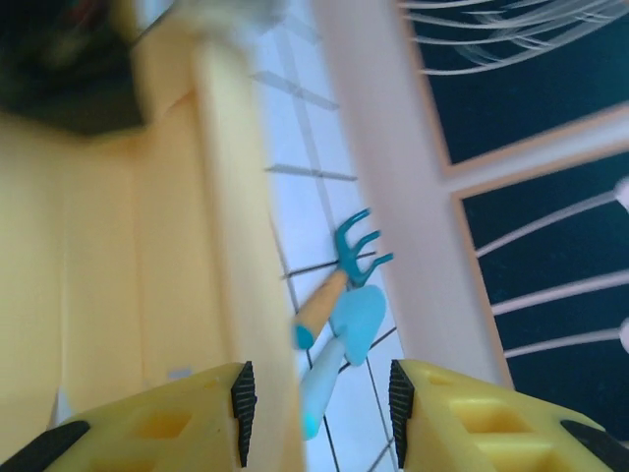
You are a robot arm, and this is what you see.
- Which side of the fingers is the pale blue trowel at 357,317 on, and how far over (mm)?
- Close to 41 millimetres to the right.
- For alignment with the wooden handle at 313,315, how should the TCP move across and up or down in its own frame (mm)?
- Go 4 millimetres to the left and 124 millimetres down.
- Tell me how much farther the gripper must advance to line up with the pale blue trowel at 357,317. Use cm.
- I'd say 25.0 centimetres.
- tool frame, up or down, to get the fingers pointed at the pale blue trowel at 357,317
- Shift down.
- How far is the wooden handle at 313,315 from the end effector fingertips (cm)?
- I estimate 22.7 centimetres.
